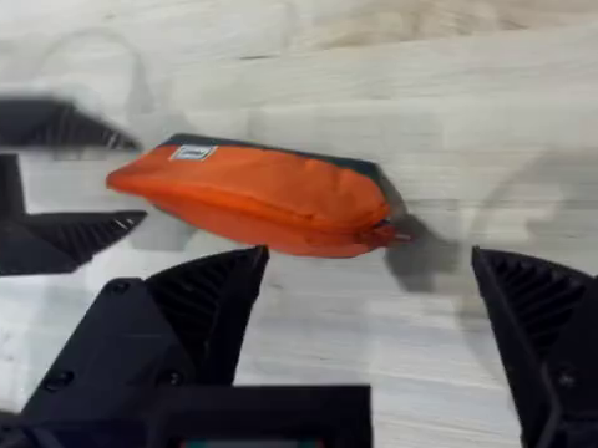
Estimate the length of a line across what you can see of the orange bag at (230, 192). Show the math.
Actual span ≈ 22.5 cm
Endpoints: (112, 174), (387, 216)
Span in pixels = √((387 - 112)² + (216 - 174)²) = 278 px
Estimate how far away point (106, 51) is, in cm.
46.4
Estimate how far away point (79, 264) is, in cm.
34.4
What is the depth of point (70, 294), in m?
0.49
